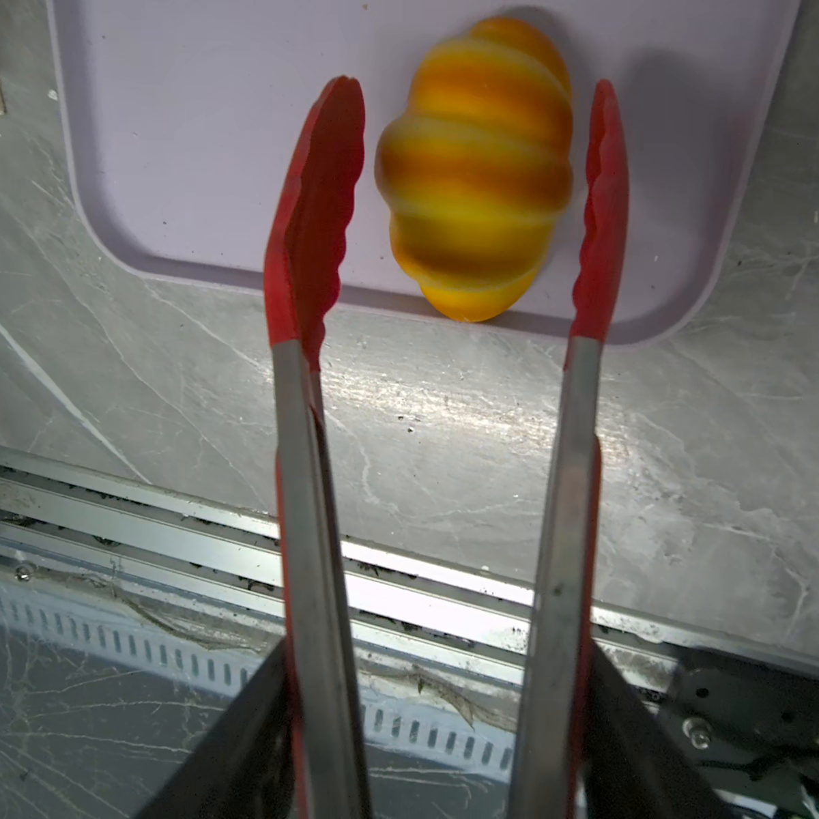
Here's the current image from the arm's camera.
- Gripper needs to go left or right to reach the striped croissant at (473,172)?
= right
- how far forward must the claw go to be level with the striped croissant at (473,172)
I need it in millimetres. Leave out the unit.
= 87
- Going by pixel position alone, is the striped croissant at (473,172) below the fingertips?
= no
